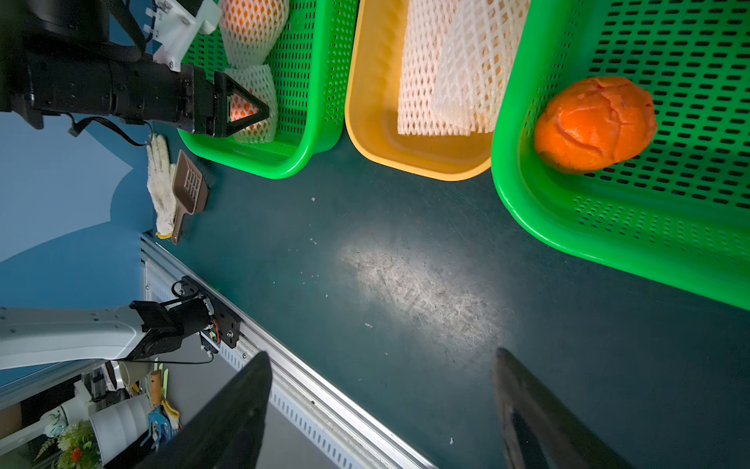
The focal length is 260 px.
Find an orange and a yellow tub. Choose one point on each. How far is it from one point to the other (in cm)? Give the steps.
Orange: at (597, 122), depth ≈ 17.6 cm
Yellow tub: at (446, 158), depth ≈ 28.9 cm
Gap across the image ≈ 7.1 cm
Depth gap = 28.9 - 17.6 = 11.3 cm
Total distance = sqrt(gap across the image^2 + depth gap^2) = sqrt(7.1^2 + 11.3^2) = 13.3 cm
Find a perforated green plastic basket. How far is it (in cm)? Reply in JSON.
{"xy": [654, 217], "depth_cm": 20.6}
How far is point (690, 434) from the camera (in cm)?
22.8
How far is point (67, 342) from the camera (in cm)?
35.5
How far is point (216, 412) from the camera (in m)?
0.068
